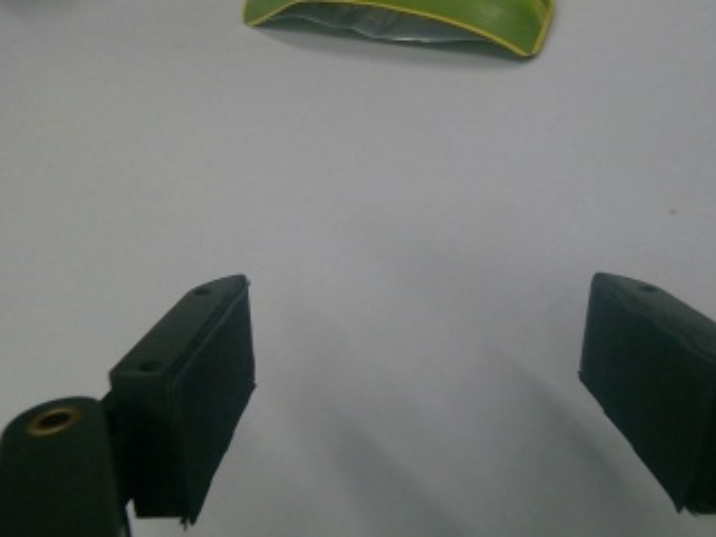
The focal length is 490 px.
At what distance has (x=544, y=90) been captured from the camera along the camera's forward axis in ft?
0.57

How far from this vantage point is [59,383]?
0.15 meters

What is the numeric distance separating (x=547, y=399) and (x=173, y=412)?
0.09 meters

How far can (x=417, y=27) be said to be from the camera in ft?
0.64

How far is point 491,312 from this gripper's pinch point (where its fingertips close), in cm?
3.0

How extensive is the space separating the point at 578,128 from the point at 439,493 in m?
0.12

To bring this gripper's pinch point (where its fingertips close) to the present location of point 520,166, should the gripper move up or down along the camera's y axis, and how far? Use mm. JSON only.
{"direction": "up", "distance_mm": 39}

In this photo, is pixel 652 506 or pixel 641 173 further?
pixel 641 173

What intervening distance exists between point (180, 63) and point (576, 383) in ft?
0.72

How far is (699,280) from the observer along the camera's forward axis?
0.12 m

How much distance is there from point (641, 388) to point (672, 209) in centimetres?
8.3

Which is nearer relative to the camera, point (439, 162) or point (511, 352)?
point (511, 352)

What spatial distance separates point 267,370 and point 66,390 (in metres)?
0.06

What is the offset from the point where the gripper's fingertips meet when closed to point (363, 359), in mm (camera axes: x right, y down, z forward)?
(-11, 18, 18)

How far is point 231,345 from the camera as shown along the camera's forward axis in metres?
0.08

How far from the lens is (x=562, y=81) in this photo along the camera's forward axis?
174 millimetres

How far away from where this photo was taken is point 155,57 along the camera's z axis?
24.0 cm

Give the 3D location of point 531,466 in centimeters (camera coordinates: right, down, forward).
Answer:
(3.9, 4.4, 10.7)

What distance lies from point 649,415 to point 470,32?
157mm

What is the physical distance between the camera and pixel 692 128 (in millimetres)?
150

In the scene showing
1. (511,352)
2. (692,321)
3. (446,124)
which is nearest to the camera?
(692,321)

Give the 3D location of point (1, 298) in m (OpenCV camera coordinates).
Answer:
(-0.122, 0.010, 0.170)

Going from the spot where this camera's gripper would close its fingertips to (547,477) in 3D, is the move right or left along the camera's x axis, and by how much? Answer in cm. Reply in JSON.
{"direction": "right", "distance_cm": 2.9}

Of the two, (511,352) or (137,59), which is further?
(137,59)

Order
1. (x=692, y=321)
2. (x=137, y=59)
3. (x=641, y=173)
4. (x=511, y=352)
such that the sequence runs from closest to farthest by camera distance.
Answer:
1. (x=692, y=321)
2. (x=511, y=352)
3. (x=641, y=173)
4. (x=137, y=59)

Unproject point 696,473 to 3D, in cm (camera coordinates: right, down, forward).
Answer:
(4.7, 2.8, 6.5)

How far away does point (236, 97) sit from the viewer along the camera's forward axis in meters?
0.21
